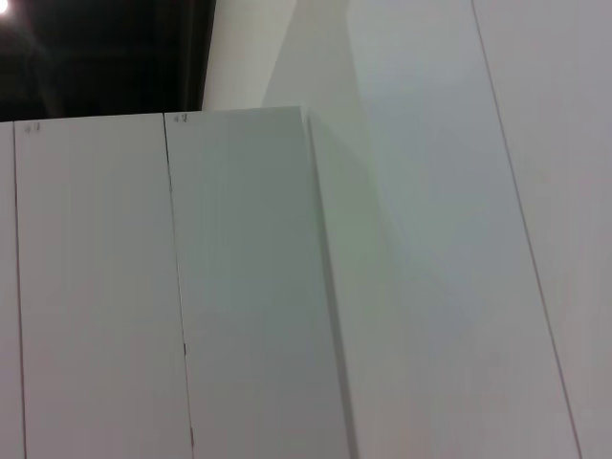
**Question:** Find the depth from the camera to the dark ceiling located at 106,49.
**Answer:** ~401 cm

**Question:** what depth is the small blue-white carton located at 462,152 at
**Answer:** I'd need a view that shows the small blue-white carton, and this one doesn't.

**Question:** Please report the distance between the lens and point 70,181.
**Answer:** ~145 cm

